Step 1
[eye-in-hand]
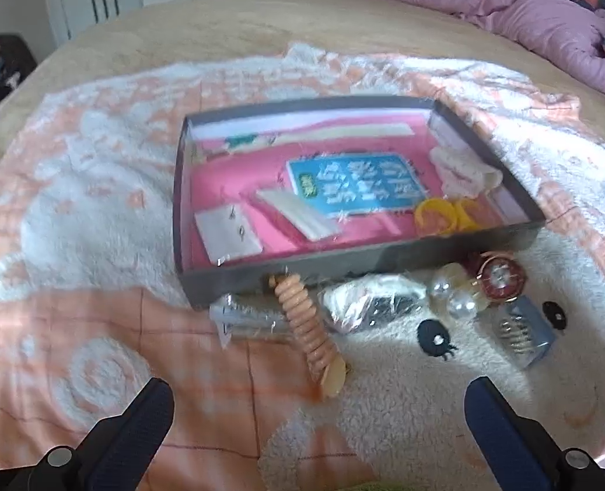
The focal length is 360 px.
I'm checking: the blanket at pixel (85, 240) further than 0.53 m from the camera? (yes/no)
No.
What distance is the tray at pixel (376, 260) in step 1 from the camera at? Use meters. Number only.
0.244
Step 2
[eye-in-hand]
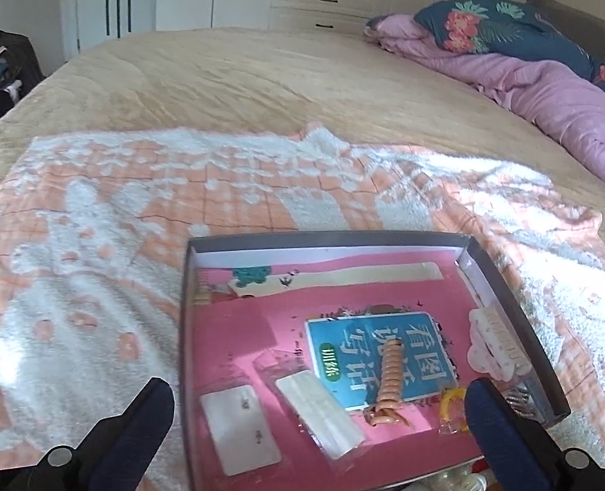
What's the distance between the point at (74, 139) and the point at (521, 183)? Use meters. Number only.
0.800
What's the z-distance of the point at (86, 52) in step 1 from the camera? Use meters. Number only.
0.790
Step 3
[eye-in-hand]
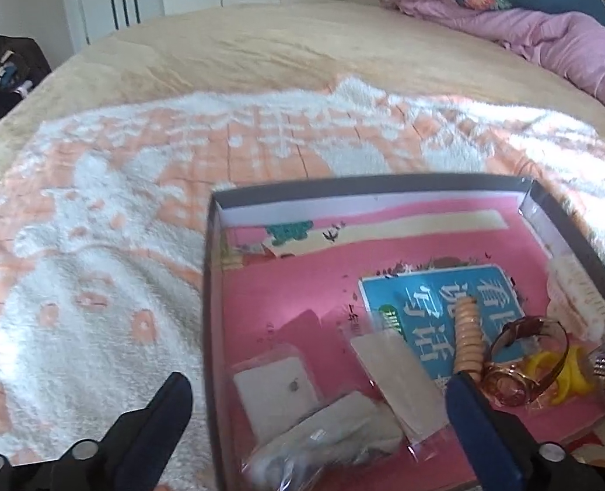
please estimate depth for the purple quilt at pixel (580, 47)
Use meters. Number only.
0.714
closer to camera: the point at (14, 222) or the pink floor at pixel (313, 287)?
pink floor at pixel (313, 287)
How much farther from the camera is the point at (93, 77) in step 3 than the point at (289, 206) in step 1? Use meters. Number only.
0.368
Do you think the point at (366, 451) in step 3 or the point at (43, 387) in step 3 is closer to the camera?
point at (366, 451) in step 3
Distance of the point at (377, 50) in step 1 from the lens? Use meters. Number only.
0.628
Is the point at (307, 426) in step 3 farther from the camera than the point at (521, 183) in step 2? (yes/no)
No.
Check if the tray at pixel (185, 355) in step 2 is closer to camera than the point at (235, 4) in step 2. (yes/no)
Yes.
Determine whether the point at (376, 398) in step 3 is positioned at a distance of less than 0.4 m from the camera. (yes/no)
Yes.
